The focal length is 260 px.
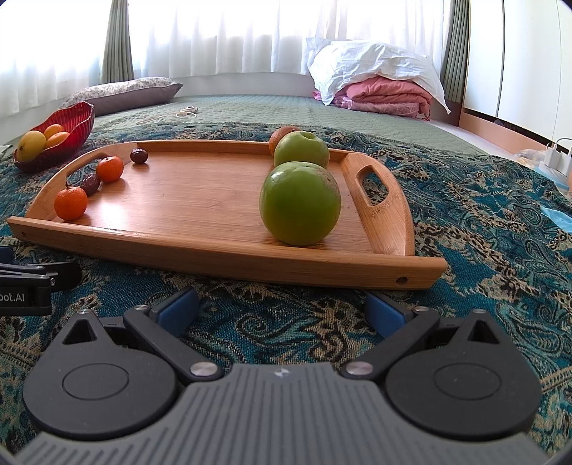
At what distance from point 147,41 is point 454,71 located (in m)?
2.02

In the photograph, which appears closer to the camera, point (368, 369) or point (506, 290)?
point (368, 369)

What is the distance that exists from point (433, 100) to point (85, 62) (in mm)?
2113

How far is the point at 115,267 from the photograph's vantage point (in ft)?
0.54

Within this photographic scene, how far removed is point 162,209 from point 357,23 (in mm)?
1710

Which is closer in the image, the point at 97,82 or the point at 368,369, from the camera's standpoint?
the point at 368,369

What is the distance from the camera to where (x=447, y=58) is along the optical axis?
123.0cm

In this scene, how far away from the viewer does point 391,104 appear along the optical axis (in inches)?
45.21

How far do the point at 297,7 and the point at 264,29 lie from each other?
256 mm

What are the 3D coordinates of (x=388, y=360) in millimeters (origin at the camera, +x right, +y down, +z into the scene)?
(27, 34, 58)

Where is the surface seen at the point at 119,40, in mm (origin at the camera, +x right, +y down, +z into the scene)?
(-1036, -1192, 1143)

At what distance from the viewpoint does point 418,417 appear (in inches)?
1.46

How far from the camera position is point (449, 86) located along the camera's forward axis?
1.28m

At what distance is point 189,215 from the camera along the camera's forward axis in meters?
0.22

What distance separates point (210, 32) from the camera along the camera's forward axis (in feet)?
4.25

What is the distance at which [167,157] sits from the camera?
0.34m

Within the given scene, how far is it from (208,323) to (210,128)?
1.633 ft

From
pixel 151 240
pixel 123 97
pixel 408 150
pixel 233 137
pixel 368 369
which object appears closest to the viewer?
pixel 368 369

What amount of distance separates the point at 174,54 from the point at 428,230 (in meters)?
1.80

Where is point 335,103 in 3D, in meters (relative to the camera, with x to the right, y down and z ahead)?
(0.269, -0.634, 1.239)

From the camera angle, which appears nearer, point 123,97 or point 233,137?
point 233,137

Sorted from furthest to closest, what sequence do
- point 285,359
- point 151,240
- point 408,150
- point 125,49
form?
point 125,49
point 408,150
point 151,240
point 285,359

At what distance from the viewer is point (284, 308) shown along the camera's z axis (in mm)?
149
